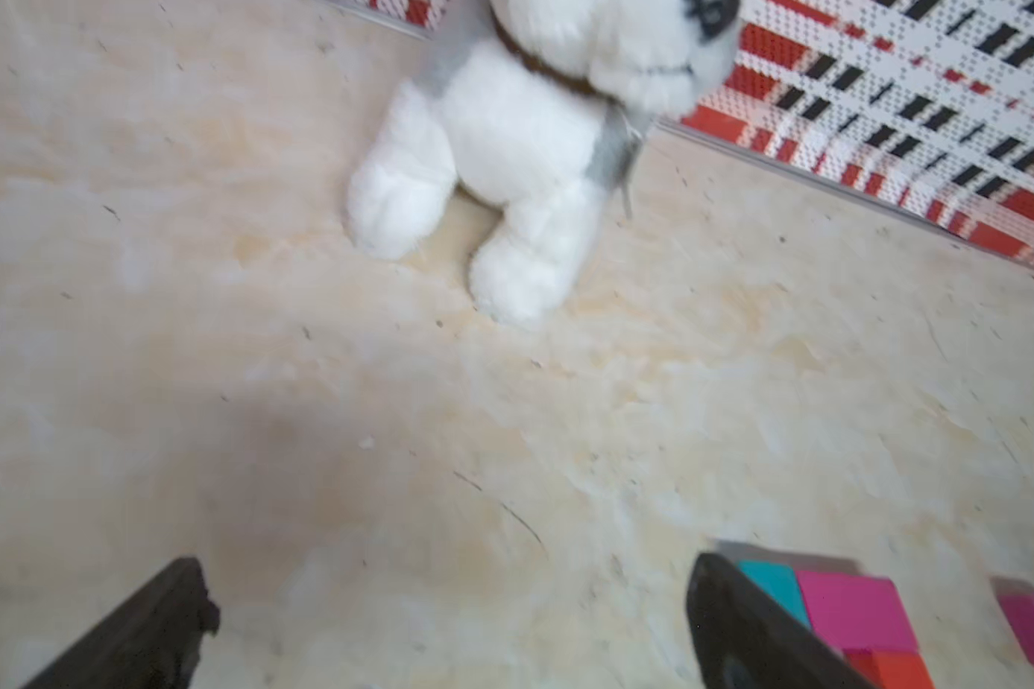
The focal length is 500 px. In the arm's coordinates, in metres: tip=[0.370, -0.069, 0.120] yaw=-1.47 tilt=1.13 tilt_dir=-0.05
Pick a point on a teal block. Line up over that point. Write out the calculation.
Teal block: at (775, 570)
Going straight down, the gripper lands at: (347, 637)
Gap right in the image: about 0.189 m
Gap up in the image: about 0.025 m
Image right, in the arm's axes = (cos(yaw), sin(yaw)) = (cos(-1.47), sin(-1.47)) = (0.101, -0.995)
Image up, in the arm's axes = (-sin(yaw), cos(yaw)) = (0.995, 0.101)
Move = gap right * image right + gap up * image up = 0.189 * (0.101, -0.995) + 0.025 * (0.995, 0.101) = (0.044, -0.186) m
Goal = tip + move = (0.370, -0.069) + (0.044, -0.186) = (0.414, -0.255) m
Distance to move = sqrt(0.044^2 + (-0.186)^2) = 0.191 m
Lined up to begin with (within 0.02 m)? 0.191 >= 0.02, so no
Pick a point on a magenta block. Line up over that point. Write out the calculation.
Magenta block: at (855, 605)
Going straight down, the gripper lands at: (347, 637)
Gap right in the image: about 0.230 m
Gap up in the image: about 0.014 m
Image right, in the arm's axes = (cos(yaw), sin(yaw)) = (cos(-1.47), sin(-1.47)) = (0.101, -0.995)
Image up, in the arm's axes = (-sin(yaw), cos(yaw)) = (0.995, 0.101)
Move = gap right * image right + gap up * image up = 0.230 * (0.101, -0.995) + 0.014 * (0.995, 0.101) = (0.037, -0.227) m
Goal = tip + move = (0.370, -0.069) + (0.037, -0.227) = (0.407, -0.296) m
Distance to move = sqrt(0.037^2 + (-0.227)^2) = 0.230 m
Lined up to begin with (within 0.02 m)? 0.230 >= 0.02, so no
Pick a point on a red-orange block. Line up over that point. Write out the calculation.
Red-orange block: at (900, 676)
Going straight down, the gripper lands at: (347, 637)
Gap right in the image: about 0.240 m
Gap up in the image: about -0.012 m
Image right, in the arm's axes = (cos(yaw), sin(yaw)) = (cos(-1.47), sin(-1.47)) = (0.101, -0.995)
Image up, in the arm's axes = (-sin(yaw), cos(yaw)) = (0.995, 0.101)
Move = gap right * image right + gap up * image up = 0.240 * (0.101, -0.995) + (-0.012) * (0.995, 0.101) = (0.012, -0.240) m
Goal = tip + move = (0.370, -0.069) + (0.012, -0.240) = (0.382, -0.309) m
Distance to move = sqrt(0.012^2 + (-0.240)^2) = 0.240 m
Lined up to begin with (within 0.02 m)? 0.240 >= 0.02, so no
